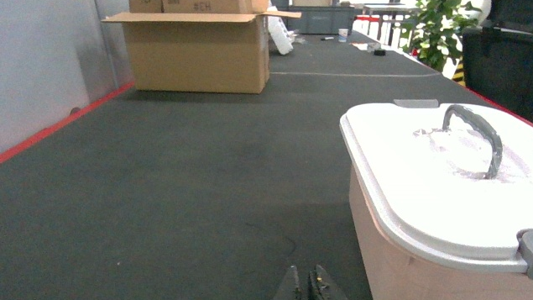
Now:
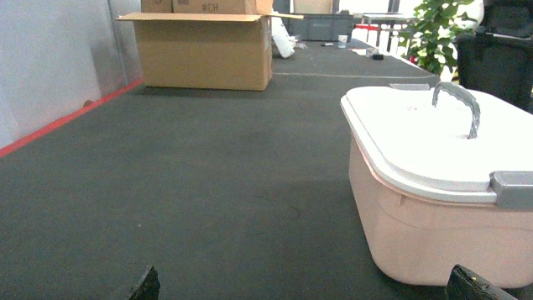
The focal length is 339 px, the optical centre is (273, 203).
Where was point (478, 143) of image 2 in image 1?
[500, 189]
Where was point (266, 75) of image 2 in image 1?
[262, 77]
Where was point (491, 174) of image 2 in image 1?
[519, 234]
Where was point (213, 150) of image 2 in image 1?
[204, 167]
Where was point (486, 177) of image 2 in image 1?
[513, 241]
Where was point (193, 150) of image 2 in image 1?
[182, 166]
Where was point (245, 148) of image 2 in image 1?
[238, 163]
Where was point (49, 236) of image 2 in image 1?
[18, 278]
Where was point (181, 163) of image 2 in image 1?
[169, 183]
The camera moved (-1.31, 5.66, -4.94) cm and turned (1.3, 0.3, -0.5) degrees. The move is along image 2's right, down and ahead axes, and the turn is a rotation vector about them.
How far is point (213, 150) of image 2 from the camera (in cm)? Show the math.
Same point in image 1: (204, 167)
Lens distortion: small
With the camera's turn undone = (204, 167) rotated by (-1.3, -0.3, 0.5) degrees = (203, 174)
Parallax in y = 174 - 150 = 24 px
Pixels from centre = 174 - 203 = -29 px
Depth = (focal length * move down - pixels from centre * move ahead) / parallax = (339 * 5.66 - (-29) * (-4.94)) / 24 = (1918.74 - 143.26) / 24 = 1775.48 / 24 = 74.0 cm
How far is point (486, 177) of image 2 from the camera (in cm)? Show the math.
Same point in image 1: (513, 241)
Lens distortion: small
With the camera's turn undone = (513, 241) rotated by (-1.3, -0.3, 0.5) degrees = (511, 251)
Parallax in y = 251 - 177 = 74 px
Pixels from centre = 251 - 203 = 48 px
Depth = (focal length * move down - pixels from centre * move ahead) / parallax = (339 * 5.66 - 48 * (-4.94)) / 74 = (1918.74 - (-237.12)) / 74 = 2155.86 / 74 = 29.1 cm
